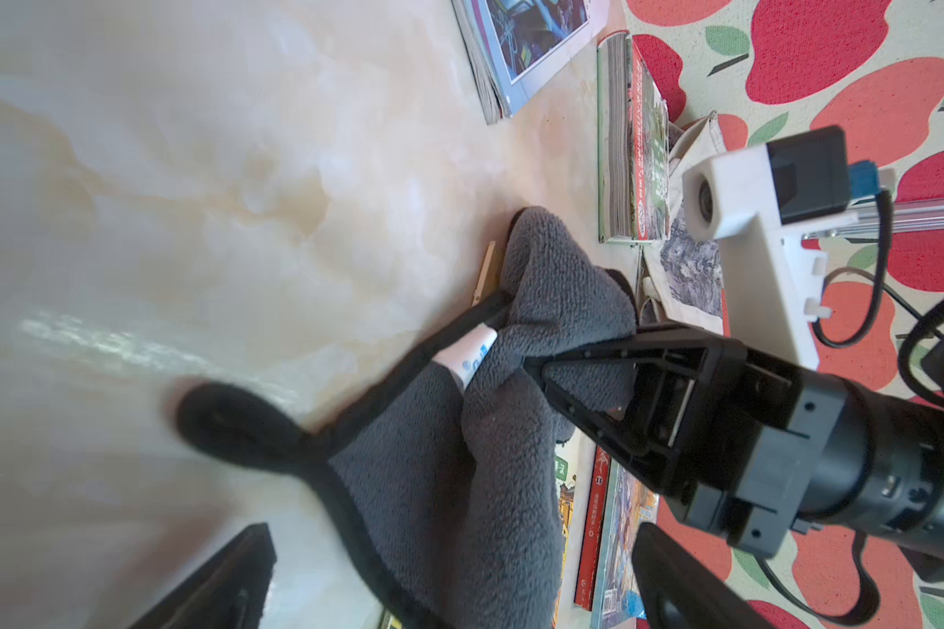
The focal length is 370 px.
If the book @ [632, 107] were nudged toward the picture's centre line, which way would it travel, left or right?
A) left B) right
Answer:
A
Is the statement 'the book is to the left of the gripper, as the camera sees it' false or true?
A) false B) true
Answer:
A
